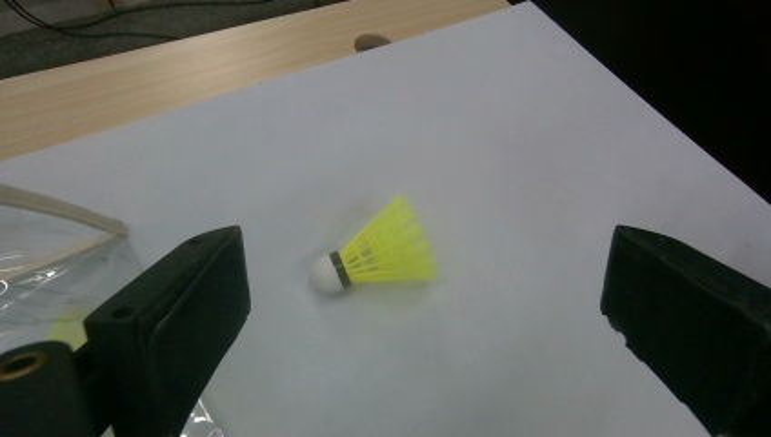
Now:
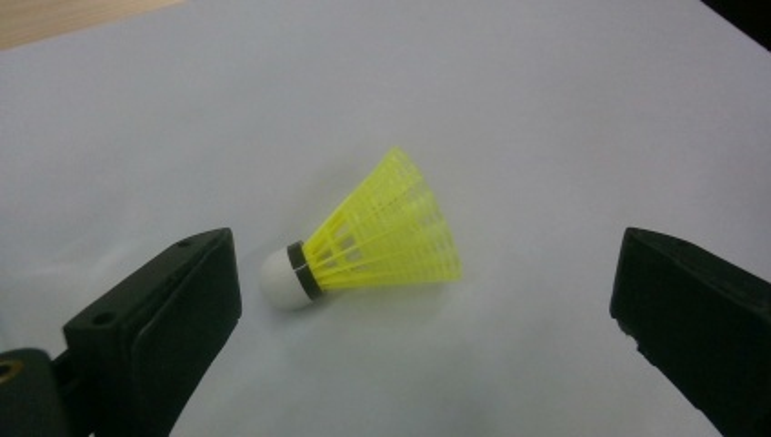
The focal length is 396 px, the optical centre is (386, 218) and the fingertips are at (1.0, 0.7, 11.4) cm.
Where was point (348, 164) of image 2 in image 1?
[368, 202]
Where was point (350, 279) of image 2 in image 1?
[367, 275]
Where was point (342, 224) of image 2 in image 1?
[365, 241]
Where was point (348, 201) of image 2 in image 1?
[369, 226]
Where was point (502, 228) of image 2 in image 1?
[470, 247]
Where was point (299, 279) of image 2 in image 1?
[337, 273]
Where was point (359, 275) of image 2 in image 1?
[372, 273]
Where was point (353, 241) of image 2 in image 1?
[370, 251]
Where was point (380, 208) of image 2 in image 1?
[389, 231]
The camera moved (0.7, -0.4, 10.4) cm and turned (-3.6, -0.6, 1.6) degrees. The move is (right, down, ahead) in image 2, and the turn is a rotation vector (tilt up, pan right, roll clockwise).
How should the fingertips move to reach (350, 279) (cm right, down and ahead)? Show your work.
In image 1: (367, 275)
Lens distortion: small
Corrected for the turn = (367, 275) rotated by (3.6, 0.6, -1.6) degrees = (373, 250)
Parallax in y = 250 - 279 = -29 px
Pixels from centre = 250 - 218 = 32 px
Depth = (focal length * move down - pixels from centre * move ahead) / parallax = (396 * (-0.4) - 32 * 10.4) / (-29) = (-158.4 - 332.8) / (-29) = -491.2 / (-29) = 16.9 cm
Right of the camera = (x - centre x) * depth / focal length = (350 - 386) * 16.9 / 396 = -1.5 cm
Down from the camera = (y - centre y) * depth / focal length = (279 - 218) * 16.9 / 396 = 2.6 cm
Offset = (right, down, depth) - fingertips = (-1.5, 2.6, 16.9) - (1.0, 0.7, 11.4) = (-2.5, 1.9, 5.5) cm
Would closing now pinch that exact spot? no
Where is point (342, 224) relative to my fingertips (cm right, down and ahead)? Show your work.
In image 1: (365, 241)
Lens distortion: small
Corrected for the turn = (365, 241) rotated by (3.6, 0.6, -1.6) degrees = (369, 217)
Parallax in x = 369 - 342 = 27 px
Pixels from centre = 369 - 386 = -17 px
Depth = (focal length * move right - pixels from centre * move ahead) / parallax = (396 * 0.7 - (-17) * 10.4) / 27 = (277.2 - (-176.8)) / 27 = 454 / 27 = 16.8 cm
Right of the camera = (x - centre x) * depth / focal length = (342 - 386) * 16.8 / 396 = -1.9 cm
Down from the camera = (y - centre y) * depth / focal length = (224 - 218) * 16.8 / 396 = 0.3 cm
Offset = (right, down, depth) - fingertips = (-1.9, 0.3, 16.8) - (1.0, 0.7, 11.4) = (-2.9, -0.4, 5.4) cm
Would closing now pinch that exact spot? no
